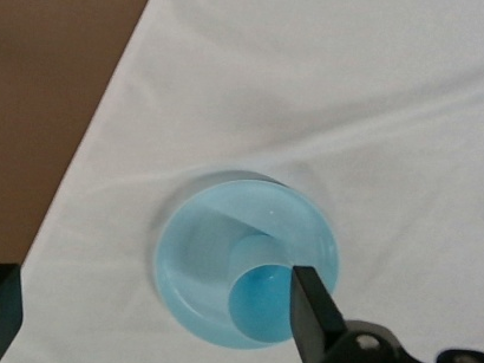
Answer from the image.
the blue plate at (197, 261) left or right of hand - right
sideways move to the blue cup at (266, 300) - right by 88 mm
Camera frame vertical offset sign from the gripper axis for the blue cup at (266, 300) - down
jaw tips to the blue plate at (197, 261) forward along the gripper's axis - 299 mm
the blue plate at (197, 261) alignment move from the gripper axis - right by 24 mm and down by 112 mm
